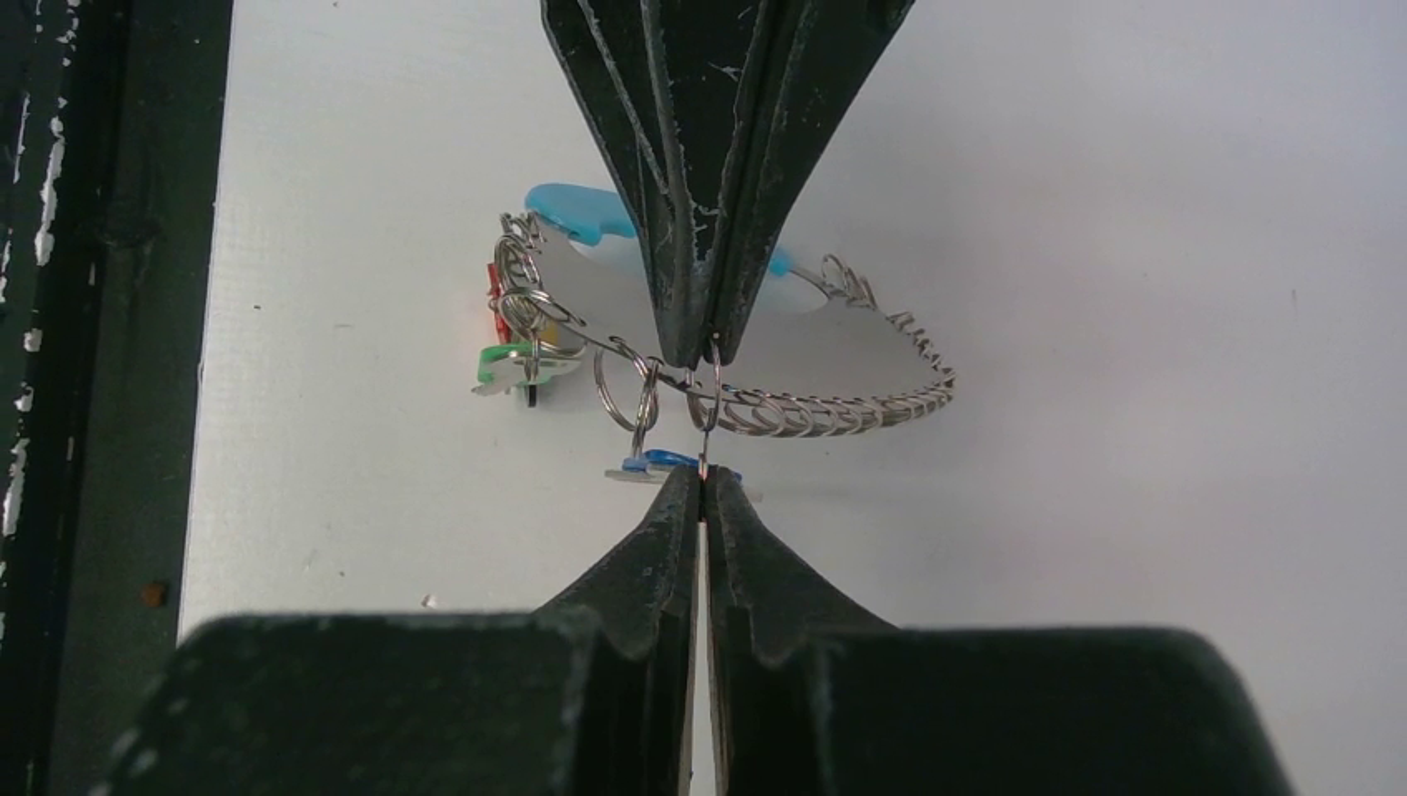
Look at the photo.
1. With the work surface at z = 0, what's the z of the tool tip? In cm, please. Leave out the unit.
11.7
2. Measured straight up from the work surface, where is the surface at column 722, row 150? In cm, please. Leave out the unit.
16.0
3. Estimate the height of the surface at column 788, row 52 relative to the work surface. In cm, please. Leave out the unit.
17.4
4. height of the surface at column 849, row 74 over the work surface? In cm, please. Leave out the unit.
17.2
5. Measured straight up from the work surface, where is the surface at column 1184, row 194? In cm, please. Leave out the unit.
0.0
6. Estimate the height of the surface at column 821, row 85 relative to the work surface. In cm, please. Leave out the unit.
17.0
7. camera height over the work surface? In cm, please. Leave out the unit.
26.0
